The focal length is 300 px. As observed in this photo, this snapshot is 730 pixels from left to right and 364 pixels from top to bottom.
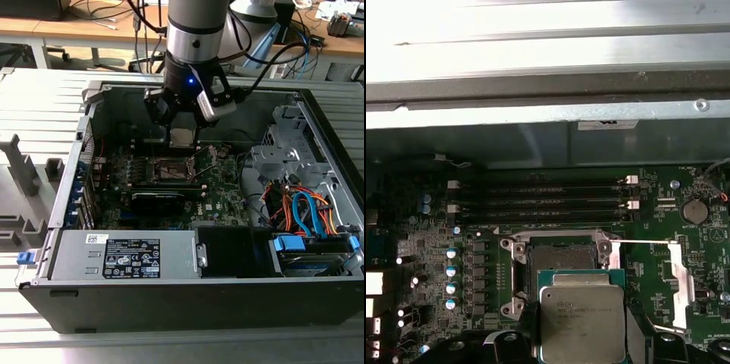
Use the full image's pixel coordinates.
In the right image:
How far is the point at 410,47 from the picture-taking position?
1.029ft

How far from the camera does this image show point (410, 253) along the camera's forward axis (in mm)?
262

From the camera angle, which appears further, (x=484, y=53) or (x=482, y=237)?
(x=484, y=53)

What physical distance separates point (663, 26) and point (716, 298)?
25.8cm

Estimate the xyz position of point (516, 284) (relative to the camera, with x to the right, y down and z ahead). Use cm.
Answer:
(-2.6, 8.5, 24.9)

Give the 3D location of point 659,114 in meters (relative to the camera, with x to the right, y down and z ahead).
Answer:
(0.042, -0.026, 0.112)

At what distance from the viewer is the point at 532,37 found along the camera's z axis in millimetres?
304

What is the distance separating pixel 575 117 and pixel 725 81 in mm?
58

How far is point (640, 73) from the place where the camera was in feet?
0.37

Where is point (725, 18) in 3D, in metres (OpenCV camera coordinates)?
(0.176, -0.163, 0.290)

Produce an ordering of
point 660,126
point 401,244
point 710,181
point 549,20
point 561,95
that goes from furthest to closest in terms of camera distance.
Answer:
1. point 549,20
2. point 401,244
3. point 710,181
4. point 660,126
5. point 561,95

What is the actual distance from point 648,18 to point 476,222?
0.848 feet

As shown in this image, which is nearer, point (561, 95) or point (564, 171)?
point (561, 95)

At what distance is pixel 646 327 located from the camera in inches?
4.51

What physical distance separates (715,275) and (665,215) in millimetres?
63

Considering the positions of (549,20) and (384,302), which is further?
(549,20)

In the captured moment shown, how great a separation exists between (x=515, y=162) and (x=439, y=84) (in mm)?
130

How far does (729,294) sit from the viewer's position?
9.32 inches

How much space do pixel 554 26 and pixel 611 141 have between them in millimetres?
180

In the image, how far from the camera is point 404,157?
0.718ft

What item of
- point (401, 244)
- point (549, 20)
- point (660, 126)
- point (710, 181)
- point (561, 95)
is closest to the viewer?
point (561, 95)

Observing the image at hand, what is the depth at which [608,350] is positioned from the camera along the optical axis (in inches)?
5.56

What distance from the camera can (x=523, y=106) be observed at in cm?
11.5
